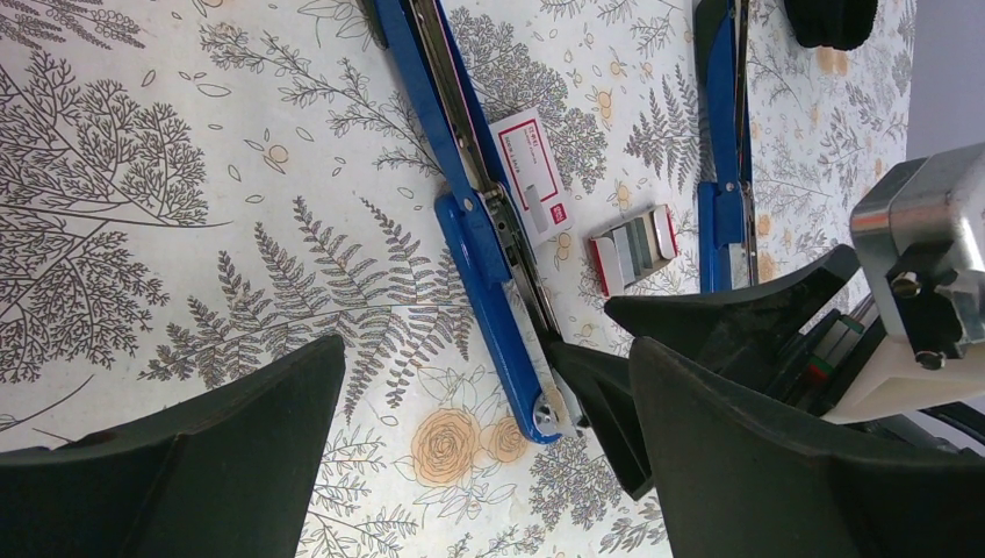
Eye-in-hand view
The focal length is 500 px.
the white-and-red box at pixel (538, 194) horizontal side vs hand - Right
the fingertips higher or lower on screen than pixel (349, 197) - Lower
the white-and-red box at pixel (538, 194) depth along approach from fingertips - 130 mm
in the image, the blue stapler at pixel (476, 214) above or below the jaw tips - Above
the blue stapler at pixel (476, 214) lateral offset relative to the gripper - 6 mm to the left
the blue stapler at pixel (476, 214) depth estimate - 233 mm
